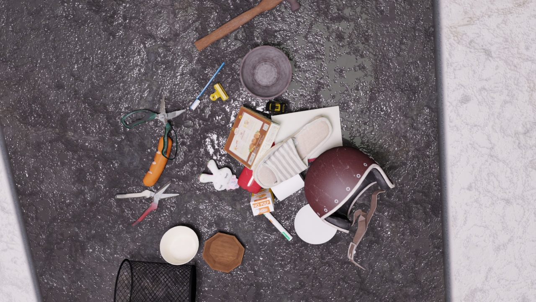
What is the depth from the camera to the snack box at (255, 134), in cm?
109.1
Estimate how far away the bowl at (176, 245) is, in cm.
117.3
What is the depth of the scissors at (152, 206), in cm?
119.1
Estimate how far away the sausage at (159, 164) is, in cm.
115.6
